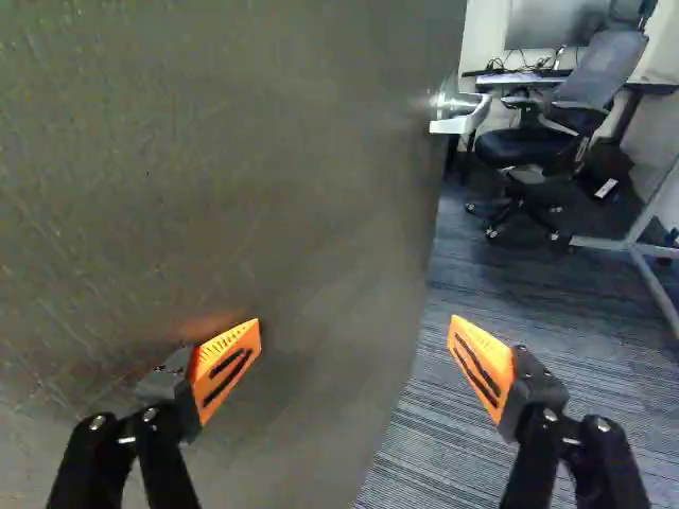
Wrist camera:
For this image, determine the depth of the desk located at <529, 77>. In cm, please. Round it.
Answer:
177 centimetres
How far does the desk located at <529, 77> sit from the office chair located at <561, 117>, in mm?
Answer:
700 millimetres
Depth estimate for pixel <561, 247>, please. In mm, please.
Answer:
1510 millimetres
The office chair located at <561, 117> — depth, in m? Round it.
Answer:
1.34 metres
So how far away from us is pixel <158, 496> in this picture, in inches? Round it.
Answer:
3 inches
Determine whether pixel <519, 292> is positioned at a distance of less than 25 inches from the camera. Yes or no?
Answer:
no
